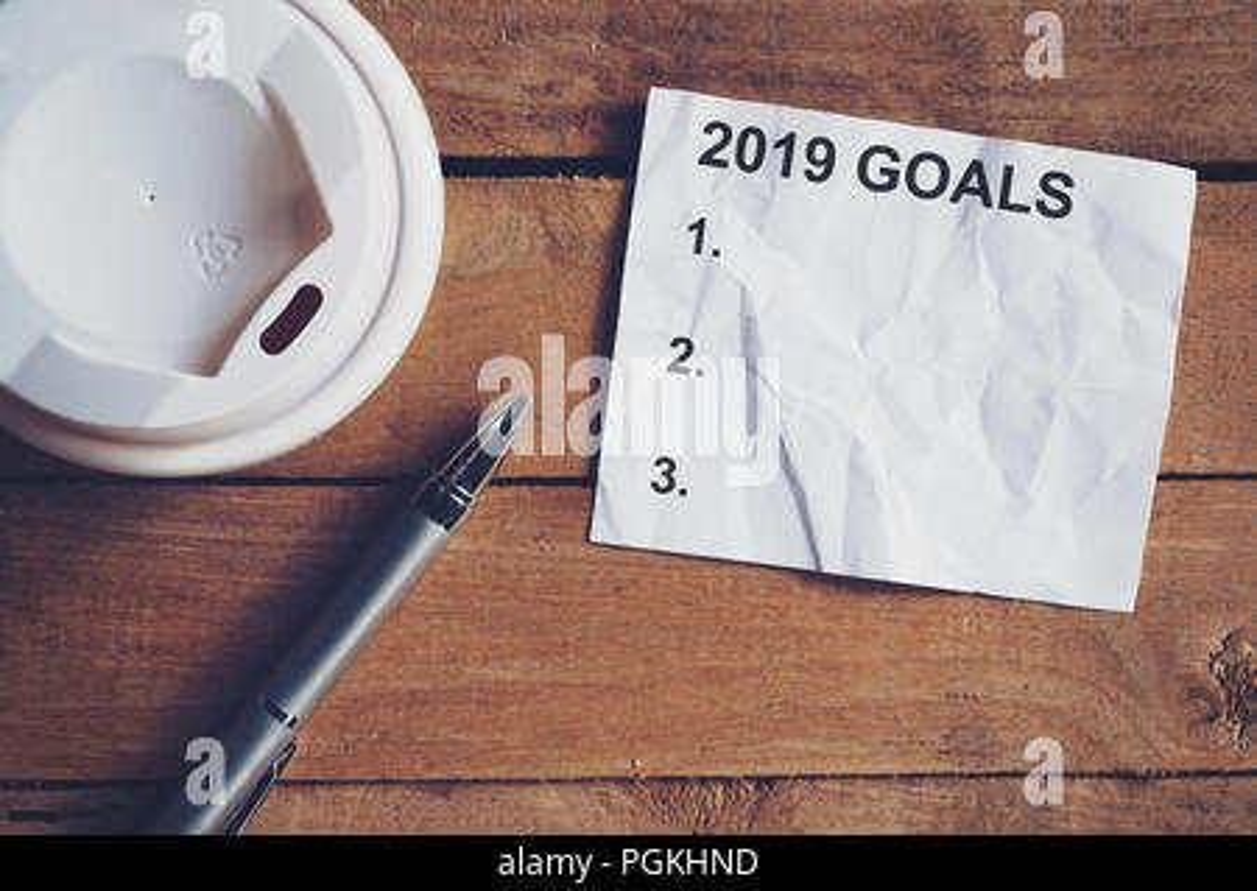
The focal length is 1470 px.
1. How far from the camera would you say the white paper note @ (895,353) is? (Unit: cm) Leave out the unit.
29.5
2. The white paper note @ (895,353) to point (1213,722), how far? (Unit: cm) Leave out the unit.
10.1
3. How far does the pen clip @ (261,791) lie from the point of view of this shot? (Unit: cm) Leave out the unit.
28.9
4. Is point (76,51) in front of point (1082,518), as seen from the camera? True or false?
True.
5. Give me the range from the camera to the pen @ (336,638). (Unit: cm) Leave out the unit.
28.2
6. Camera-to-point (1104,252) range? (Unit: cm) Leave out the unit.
29.6
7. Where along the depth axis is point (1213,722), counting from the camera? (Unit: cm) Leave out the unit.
30.3
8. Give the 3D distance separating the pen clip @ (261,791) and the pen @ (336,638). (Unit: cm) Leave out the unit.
3.6
